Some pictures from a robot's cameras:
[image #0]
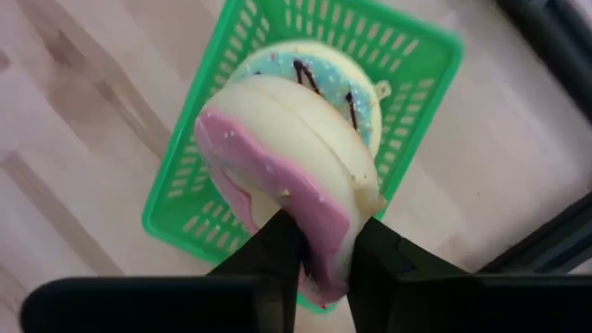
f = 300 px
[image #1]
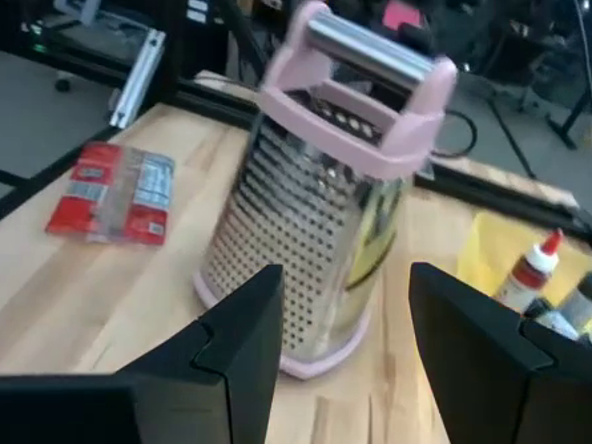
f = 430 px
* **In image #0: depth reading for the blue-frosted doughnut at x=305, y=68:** 14.4 centimeters
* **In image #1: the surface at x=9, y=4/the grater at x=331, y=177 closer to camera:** The grater at x=331, y=177
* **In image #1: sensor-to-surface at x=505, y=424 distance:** 6.4 centimeters
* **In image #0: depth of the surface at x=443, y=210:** 20.1 centimeters
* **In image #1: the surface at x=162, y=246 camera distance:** 43.7 centimeters
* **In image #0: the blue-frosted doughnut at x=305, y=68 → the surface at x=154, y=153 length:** 13.1 centimeters
